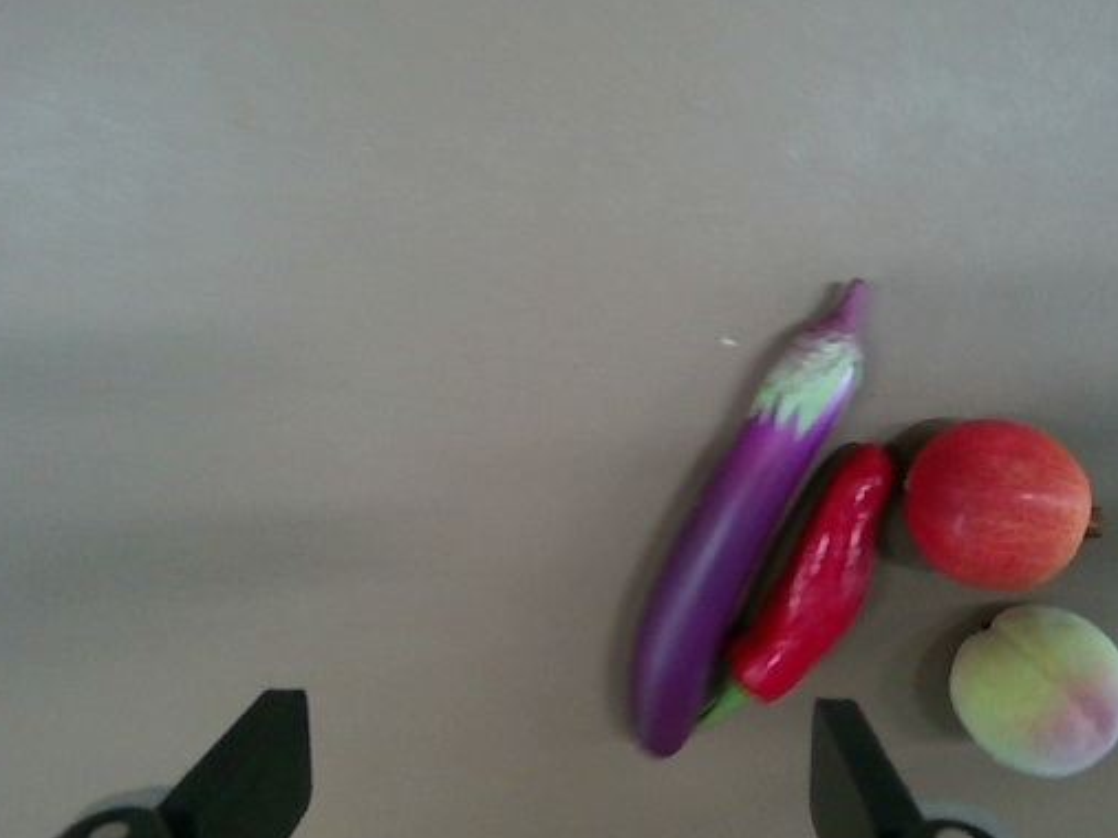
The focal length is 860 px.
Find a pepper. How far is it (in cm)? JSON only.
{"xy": [812, 603], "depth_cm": 40.3}
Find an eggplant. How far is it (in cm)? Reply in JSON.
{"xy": [808, 391], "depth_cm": 37.9}
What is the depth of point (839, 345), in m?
0.382
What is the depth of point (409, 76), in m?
0.366
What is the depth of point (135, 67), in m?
0.356
